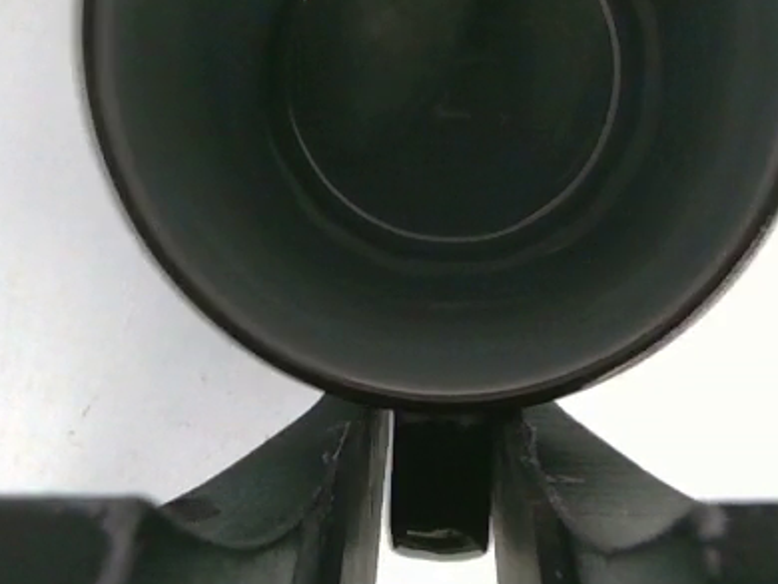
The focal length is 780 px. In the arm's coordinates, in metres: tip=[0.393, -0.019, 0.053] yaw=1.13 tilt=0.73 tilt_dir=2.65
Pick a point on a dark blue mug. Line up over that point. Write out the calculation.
Dark blue mug: pixel (449, 84)
Going straight down, the gripper lands at: (436, 361)
Gap right in the image ~ 0.002 m
Gap up in the image ~ 0.050 m
Image right, in the arm's axes = (cos(yaw), sin(yaw)) = (cos(1.13), sin(1.13)) = (0.427, 0.904)
Image up, in the arm's axes = (-sin(yaw), cos(yaw)) = (-0.904, 0.427)
Move = gap right * image right + gap up * image up = 0.002 * (0.427, 0.904) + 0.050 * (-0.904, 0.427) = (-0.044, 0.023) m
Goal = tip + move = (0.393, -0.019) + (-0.044, 0.023) = (0.349, 0.004) m
Distance to move = sqrt((-0.044)**2 + 0.023**2) = 0.050 m
Lined up before moving (within 0.02 m)? 0.050 >= 0.02, so no
